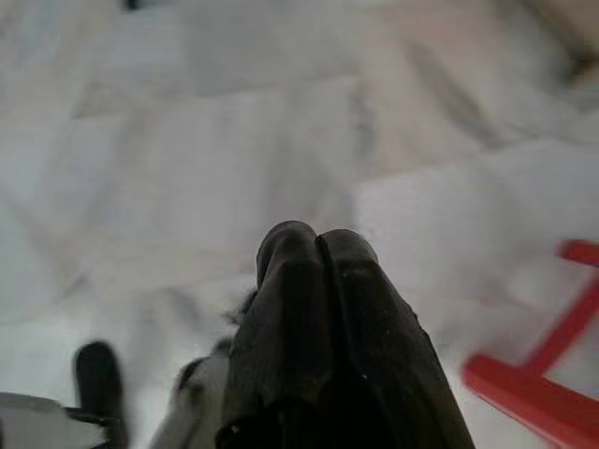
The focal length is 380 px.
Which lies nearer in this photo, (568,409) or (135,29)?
(568,409)

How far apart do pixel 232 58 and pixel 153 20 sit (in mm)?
181

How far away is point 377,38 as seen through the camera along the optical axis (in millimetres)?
774

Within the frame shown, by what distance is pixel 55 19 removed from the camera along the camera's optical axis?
0.77 meters

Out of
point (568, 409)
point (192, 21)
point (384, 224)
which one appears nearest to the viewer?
point (568, 409)

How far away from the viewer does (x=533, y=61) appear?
796 millimetres

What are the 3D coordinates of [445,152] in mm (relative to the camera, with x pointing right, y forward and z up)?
(304, 752, 132)

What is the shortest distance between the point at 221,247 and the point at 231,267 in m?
0.04

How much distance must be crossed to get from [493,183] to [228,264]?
559 mm

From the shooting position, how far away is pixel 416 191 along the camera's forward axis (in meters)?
0.71

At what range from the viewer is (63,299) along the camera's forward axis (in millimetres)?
649

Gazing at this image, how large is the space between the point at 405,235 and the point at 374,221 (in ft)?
0.21

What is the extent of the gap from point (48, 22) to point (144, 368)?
71.1 centimetres

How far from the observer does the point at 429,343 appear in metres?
0.08

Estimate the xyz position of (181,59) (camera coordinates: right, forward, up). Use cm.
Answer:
(-23.3, 76.4, 32.4)

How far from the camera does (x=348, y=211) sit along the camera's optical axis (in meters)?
0.67

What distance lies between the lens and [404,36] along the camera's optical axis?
777mm

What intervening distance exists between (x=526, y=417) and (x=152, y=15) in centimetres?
95.2

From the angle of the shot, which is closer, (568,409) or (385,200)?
(568,409)

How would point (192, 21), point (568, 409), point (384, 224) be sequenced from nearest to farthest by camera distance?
point (568, 409) → point (384, 224) → point (192, 21)

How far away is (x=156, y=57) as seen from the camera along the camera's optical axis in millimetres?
763

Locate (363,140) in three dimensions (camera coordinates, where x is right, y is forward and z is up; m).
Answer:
(0.131, 0.720, 0.149)

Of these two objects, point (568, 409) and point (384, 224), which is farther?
point (384, 224)
